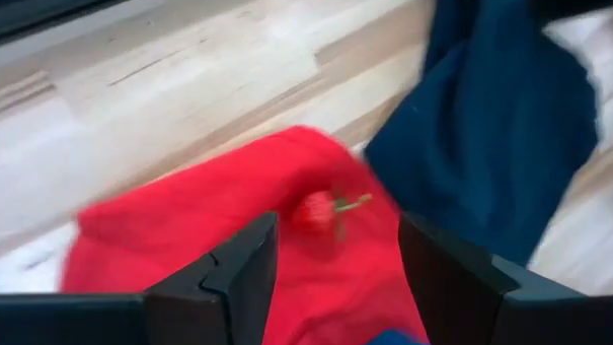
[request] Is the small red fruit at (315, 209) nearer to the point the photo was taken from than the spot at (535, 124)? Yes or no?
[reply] yes
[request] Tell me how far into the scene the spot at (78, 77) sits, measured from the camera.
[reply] 19 centimeters from the camera.
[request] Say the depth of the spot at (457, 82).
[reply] It's 23 centimeters away.
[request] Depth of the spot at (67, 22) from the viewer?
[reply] 18 centimeters.
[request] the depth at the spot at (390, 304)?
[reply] Around 25 centimeters.
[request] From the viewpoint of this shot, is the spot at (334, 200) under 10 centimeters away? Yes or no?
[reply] no
